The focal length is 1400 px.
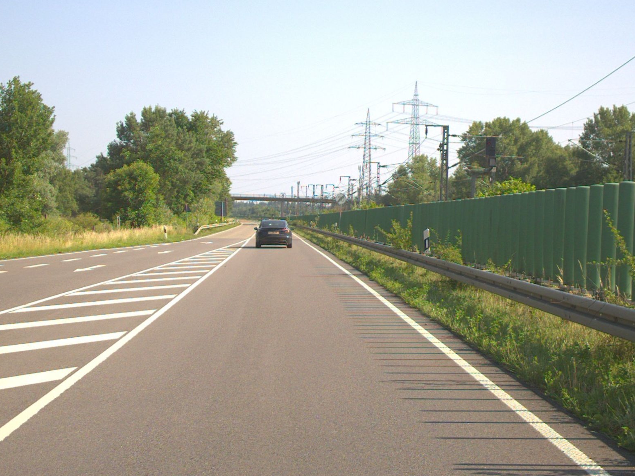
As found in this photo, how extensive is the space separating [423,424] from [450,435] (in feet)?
2.19

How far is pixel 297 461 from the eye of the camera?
8.82 metres

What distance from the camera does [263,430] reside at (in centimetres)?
1003

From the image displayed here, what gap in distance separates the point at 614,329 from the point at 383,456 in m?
5.49

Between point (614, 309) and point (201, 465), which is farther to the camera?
point (614, 309)

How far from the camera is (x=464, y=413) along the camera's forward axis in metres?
11.0

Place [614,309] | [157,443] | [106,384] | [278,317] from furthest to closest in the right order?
[278,317] → [614,309] → [106,384] → [157,443]

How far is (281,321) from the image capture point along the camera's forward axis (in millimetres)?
20277

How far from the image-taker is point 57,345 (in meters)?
16.4

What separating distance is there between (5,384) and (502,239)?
42.1 ft

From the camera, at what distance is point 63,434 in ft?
32.0

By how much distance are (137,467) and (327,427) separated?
2235mm

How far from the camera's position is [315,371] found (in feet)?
45.5

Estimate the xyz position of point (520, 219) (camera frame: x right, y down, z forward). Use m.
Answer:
(3.15, -0.29, 21.84)

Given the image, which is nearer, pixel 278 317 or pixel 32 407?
pixel 32 407

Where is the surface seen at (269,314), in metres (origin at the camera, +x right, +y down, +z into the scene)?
(-0.75, 1.17, 21.72)

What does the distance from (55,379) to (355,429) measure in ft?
12.8

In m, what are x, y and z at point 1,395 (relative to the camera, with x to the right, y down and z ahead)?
(-2.68, 1.32, 11.86)

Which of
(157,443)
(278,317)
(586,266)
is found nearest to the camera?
(157,443)

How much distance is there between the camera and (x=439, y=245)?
3093cm

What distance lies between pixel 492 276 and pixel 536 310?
256cm

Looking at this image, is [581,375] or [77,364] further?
[77,364]

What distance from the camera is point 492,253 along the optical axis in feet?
81.9
